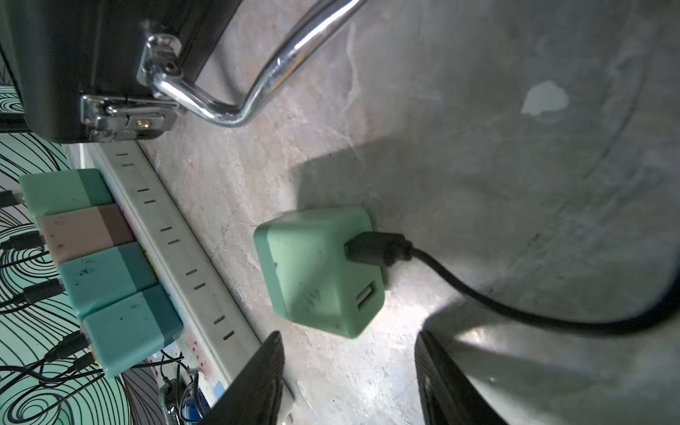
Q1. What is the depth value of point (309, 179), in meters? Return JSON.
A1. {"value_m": 0.111}

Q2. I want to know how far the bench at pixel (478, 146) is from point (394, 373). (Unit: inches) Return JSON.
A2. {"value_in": 3.9}

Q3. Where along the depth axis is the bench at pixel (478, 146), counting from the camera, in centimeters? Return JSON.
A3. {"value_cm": 7.0}

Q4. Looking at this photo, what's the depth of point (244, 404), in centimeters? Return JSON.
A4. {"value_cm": 6.3}

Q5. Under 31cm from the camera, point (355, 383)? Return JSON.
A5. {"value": true}

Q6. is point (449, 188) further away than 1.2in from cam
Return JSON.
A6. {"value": true}

